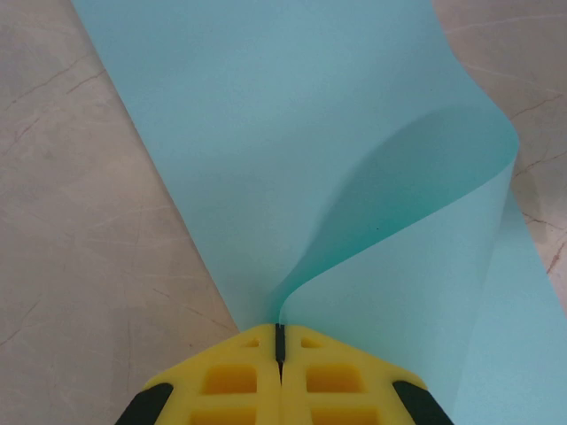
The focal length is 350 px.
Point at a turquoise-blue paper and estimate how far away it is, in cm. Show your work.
Location: (333, 161)
Edges: (208, 268), (504, 118)
Apparent size = √((504 - 208)² + (268 - 118)²) = 332 px
True size ≈ 10.1 cm
Depth = focal length · true size / apparent size = 350 · 10.1 / 332 = 10.6 cm
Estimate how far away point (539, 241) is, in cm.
11.1
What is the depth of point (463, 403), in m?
0.106
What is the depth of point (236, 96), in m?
0.094
